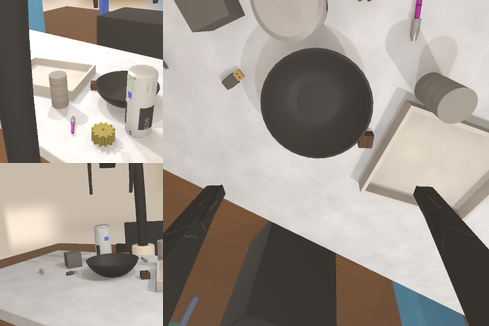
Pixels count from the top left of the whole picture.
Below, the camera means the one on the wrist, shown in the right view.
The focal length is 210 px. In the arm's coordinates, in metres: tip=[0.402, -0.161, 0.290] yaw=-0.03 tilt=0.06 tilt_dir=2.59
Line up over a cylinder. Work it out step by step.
Cylinder: pixel (446, 98)
Where the gripper would land: (327, 85)
Error right in the picture ≈ 0.129 m
Error up in the picture ≈ 0.007 m, after correcting for the viewing angle (in raw pixels, the point is below the landing spot)
Picture right, in the arm's axes = (cos(yaw), sin(yaw)) = (cos(-0.03), sin(-0.03)) = (1.000, -0.030)
Picture up, in the arm's axes = (-sin(yaw), cos(yaw)) = (0.030, 1.000)
Move = error right * picture right + error up * picture up = 0.129 * (1.000, -0.030) + 0.007 * (0.030, 1.000) = (0.129, 0.003) m
Target = tip + move = (0.402, -0.161) + (0.129, 0.003) = (0.531, -0.158) m
Length of the move = sqrt(0.129^2 + 0.003^2) = 0.129 m
Already lined up (within 0.02 m)? 0.129 >= 0.02, so no
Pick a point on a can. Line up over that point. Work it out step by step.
Can: pixel (290, 17)
Where the gripper would land: (327, 85)
Error right in the picture ≈ -0.026 m
Error up in the picture ≈ 0.077 m
Picture right, in the arm's axes = (cos(yaw), sin(yaw)) = (cos(-0.03), sin(-0.03)) = (1.000, -0.030)
Picture up, in the arm's axes = (-sin(yaw), cos(yaw)) = (0.030, 1.000)
Move = error right * picture right + error up * picture up = -0.026 * (1.000, -0.030) + 0.077 * (0.030, 1.000) = (-0.024, 0.078) m
Target = tip + move = (0.402, -0.161) + (-0.024, 0.078) = (0.378, -0.083) m
Length of the move = sqrt((-0.024)^2 + 0.078^2) = 0.082 m
Already lined up (within 0.02 m)? 0.082 >= 0.02, so no
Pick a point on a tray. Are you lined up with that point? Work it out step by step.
Tray: pixel (443, 161)
Where the gripper would land: (327, 85)
Error right in the picture ≈ 0.202 m
Error up in the picture ≈ -0.123 m
Picture right, in the arm's axes = (cos(yaw), sin(yaw)) = (cos(-0.03), sin(-0.03)) = (1.000, -0.030)
Picture up, in the arm's axes = (-sin(yaw), cos(yaw)) = (0.030, 1.000)
Move = error right * picture right + error up * picture up = 0.202 * (1.000, -0.030) + (-0.123) * (0.030, 1.000) = (0.198, -0.129) m
Target = tip + move = (0.402, -0.161) + (0.198, -0.129) = (0.600, -0.290) m
Length of the move = sqrt(0.198^2 + (-0.129)^2) = 0.236 m
Lined up (within 0.02 m)? 0.236 >= 0.02, so no
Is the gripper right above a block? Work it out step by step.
Block: pixel (366, 140)
Where the gripper would land: (327, 85)
Error right in the picture ≈ 0.064 m
Error up in the picture ≈ -0.079 m
Picture right, in the arm's axes = (cos(yaw), sin(yaw)) = (cos(-0.03), sin(-0.03)) = (1.000, -0.030)
Picture up, in the arm's axes = (-sin(yaw), cos(yaw)) = (0.030, 1.000)
Move = error right * picture right + error up * picture up = 0.064 * (1.000, -0.030) + (-0.079) * (0.030, 1.000) = (0.062, -0.081) m
Target = tip + move = (0.402, -0.161) + (0.062, -0.081) = (0.464, -0.242) m
Length of the move = sqrt(0.062^2 + (-0.081)^2) = 0.102 m
Lined up (within 0.02 m)? 0.102 >= 0.02, so no
